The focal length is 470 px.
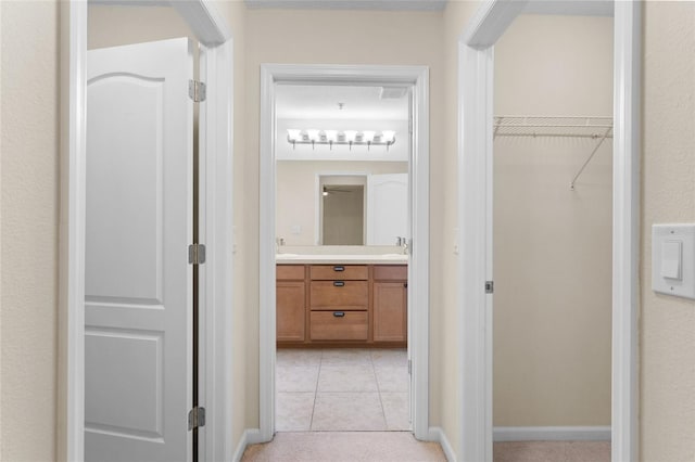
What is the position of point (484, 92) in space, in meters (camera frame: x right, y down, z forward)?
(0.60, -0.60, 2.03)

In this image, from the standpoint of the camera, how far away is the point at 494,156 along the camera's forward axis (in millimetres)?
2561

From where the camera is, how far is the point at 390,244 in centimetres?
459

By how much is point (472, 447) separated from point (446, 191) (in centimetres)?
121

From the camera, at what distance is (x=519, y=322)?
2.58 metres

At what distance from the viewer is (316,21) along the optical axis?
254 cm

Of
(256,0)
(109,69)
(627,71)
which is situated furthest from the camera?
(256,0)

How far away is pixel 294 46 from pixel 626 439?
91.4 inches

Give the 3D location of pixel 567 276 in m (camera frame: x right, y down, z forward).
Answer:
(1.21, 0.25, 2.58)

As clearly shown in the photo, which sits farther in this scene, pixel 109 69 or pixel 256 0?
pixel 256 0

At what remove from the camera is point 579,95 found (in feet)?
8.40

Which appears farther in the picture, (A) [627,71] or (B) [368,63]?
(B) [368,63]

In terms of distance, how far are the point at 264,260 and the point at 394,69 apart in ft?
4.10

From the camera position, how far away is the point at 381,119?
452cm

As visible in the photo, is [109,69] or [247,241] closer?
[109,69]

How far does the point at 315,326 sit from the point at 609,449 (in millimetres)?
2450

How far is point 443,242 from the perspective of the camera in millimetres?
2498

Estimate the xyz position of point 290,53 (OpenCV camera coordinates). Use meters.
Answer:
(-0.31, -0.96, 2.53)

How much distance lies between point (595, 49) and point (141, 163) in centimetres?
239

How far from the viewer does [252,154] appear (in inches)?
98.4

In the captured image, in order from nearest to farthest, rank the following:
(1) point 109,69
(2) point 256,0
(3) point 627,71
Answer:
(3) point 627,71 → (1) point 109,69 → (2) point 256,0

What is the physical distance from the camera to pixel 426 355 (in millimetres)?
2539

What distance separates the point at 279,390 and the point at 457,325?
1.69 meters
